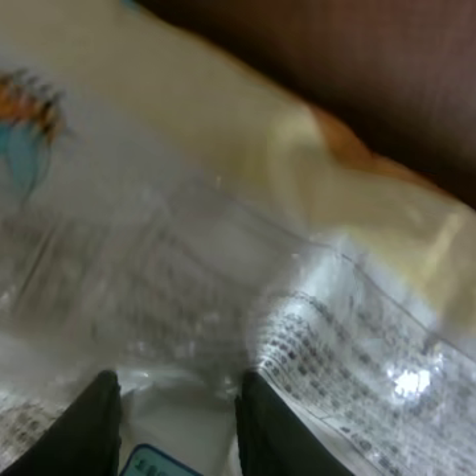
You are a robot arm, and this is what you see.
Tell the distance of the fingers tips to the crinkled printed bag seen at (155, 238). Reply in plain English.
The gap between the jaw tips and the crinkled printed bag seen at (155, 238) is about 4.4cm.

